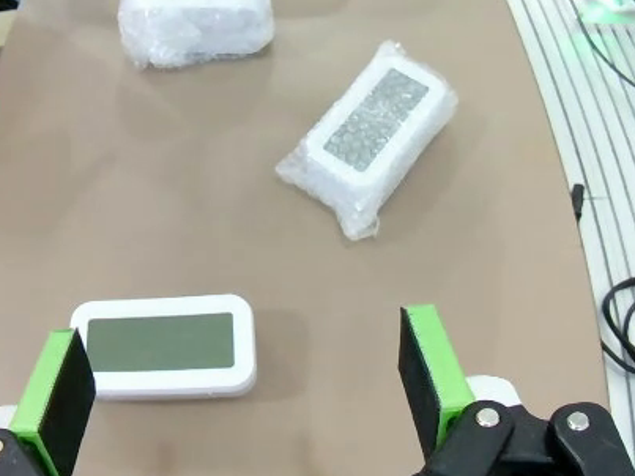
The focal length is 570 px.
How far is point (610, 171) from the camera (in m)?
0.627
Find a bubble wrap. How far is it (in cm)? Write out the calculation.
Position in the image: (197, 13)
Endpoints: (120, 23), (270, 6)
Size in the image = √((270 - 120)² + (23 - 6)²) = 151 px
Actual size ≈ 14.8 cm
Depth = focal length × actual size / size in the image = 570 × 14.8 / 151 = 55.9 cm
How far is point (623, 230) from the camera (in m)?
0.585
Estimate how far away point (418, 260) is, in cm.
46.0
